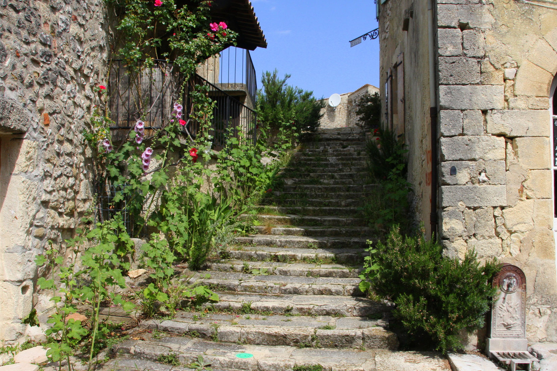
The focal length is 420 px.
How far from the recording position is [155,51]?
21.5 feet

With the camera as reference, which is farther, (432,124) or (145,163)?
(145,163)

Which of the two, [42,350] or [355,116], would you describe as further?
[355,116]

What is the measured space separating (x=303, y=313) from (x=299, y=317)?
0.09m

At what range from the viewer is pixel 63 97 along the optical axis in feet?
15.0

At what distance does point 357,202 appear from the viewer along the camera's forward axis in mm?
7093

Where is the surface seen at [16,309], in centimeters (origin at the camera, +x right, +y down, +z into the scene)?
(-232, 110, 376)

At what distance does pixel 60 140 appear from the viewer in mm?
4503

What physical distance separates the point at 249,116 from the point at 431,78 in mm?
5817

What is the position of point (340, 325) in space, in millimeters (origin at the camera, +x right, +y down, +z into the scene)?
(602, 1352, 3965)

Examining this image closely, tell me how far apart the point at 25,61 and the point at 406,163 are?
4.64 m

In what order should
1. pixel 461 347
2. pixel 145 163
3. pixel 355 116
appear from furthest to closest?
pixel 355 116, pixel 145 163, pixel 461 347

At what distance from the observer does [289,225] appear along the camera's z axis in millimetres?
6641

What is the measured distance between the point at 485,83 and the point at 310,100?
8142mm

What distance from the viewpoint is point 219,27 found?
6.10m

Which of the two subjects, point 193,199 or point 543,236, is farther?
point 193,199

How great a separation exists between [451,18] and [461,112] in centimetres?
89

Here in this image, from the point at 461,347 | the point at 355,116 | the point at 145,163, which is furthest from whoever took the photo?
the point at 355,116

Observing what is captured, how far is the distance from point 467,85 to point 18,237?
4340 millimetres

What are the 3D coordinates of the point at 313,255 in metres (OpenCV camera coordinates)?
(0.47, 0.94, 5.51)

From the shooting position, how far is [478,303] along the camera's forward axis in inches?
134

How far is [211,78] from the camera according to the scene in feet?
35.1

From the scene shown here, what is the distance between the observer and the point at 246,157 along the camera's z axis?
23.9 feet
